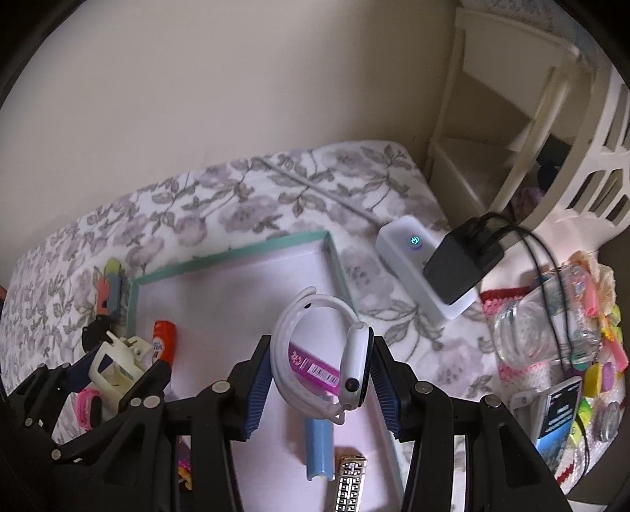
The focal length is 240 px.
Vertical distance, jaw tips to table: 8.6 centimetres
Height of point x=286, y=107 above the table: 6.7 centimetres
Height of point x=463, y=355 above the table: 0.0 centimetres
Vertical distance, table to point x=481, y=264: 9.4 centimetres
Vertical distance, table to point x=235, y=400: 13.7 centimetres
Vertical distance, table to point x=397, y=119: 3.4 centimetres
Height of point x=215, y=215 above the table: 0.0 centimetres
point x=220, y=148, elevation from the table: 1.7 centimetres
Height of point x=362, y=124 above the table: 2.3 centimetres
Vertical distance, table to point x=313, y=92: 8.7 centimetres
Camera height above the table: 21.8 centimetres
